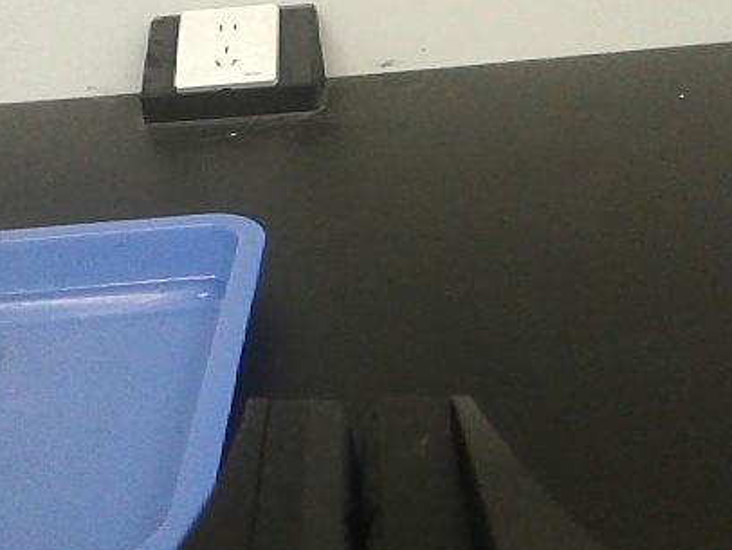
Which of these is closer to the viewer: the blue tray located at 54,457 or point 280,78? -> The blue tray located at 54,457
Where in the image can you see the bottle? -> This image doesn't seem to have a bottle in it.
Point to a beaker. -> This image doesn't seem to have a beaker in it.
